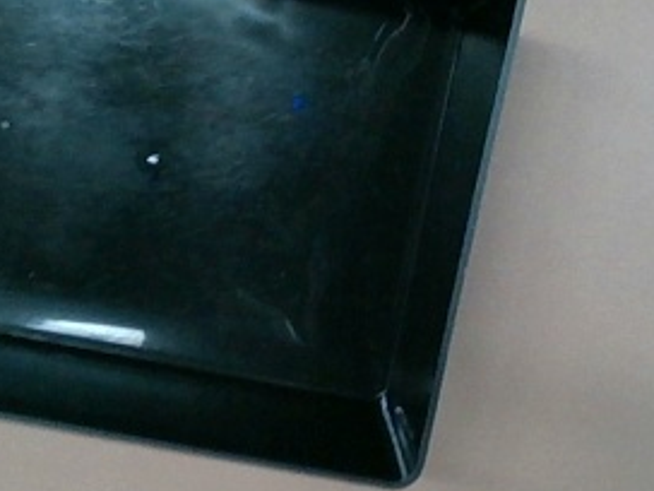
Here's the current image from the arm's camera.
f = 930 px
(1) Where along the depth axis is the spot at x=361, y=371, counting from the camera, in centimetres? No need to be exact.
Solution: Approximately 53 cm.
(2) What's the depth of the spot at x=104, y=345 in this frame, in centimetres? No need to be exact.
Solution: That's 53 cm.
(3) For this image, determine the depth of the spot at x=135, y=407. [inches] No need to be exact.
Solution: Looks like 18 in.
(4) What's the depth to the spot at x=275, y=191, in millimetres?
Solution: 517 mm or so.
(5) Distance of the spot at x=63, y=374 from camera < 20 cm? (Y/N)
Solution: N
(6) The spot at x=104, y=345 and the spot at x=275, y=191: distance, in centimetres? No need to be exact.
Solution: Just about 13 cm.
